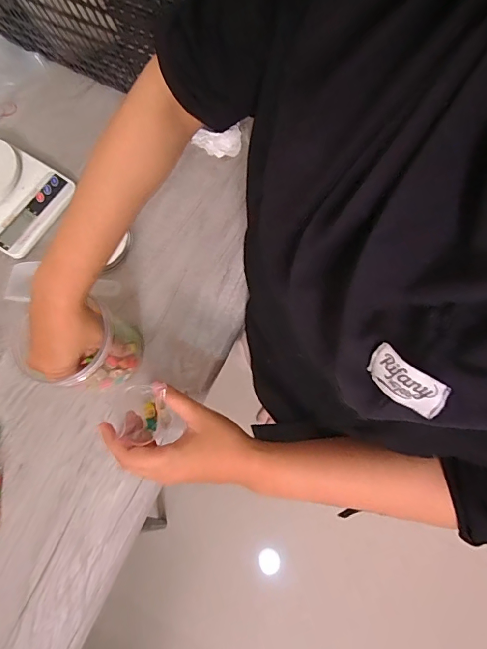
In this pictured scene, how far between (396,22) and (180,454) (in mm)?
325

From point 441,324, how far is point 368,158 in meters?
0.088

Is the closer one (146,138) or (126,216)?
(146,138)

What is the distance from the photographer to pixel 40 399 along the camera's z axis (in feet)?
1.518

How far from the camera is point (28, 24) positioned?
47.1 centimetres

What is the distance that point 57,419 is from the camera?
0.458m

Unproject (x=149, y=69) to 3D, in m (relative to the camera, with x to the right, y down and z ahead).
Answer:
(-0.075, -0.202, 0.280)

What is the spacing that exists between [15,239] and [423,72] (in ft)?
1.673

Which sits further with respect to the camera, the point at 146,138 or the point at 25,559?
the point at 25,559

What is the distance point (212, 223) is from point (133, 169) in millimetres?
225

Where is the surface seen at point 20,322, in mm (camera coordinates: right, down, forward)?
(-279, -6, 478)

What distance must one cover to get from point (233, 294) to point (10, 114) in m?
0.458

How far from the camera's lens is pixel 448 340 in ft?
0.620

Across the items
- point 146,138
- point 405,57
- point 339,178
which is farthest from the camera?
point 146,138

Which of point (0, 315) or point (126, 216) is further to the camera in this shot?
point (0, 315)

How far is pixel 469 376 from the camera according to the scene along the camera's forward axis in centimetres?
17.9

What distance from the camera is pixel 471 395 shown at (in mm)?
178

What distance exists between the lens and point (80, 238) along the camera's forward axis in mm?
307

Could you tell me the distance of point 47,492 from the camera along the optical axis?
0.441 metres

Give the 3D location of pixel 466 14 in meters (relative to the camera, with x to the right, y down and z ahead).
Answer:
(0.086, -0.120, 0.139)

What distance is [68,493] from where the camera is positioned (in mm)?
440

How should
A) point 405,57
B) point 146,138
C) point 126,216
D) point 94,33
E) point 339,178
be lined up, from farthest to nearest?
point 94,33 → point 126,216 → point 146,138 → point 339,178 → point 405,57

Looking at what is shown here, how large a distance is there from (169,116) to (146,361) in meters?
0.278
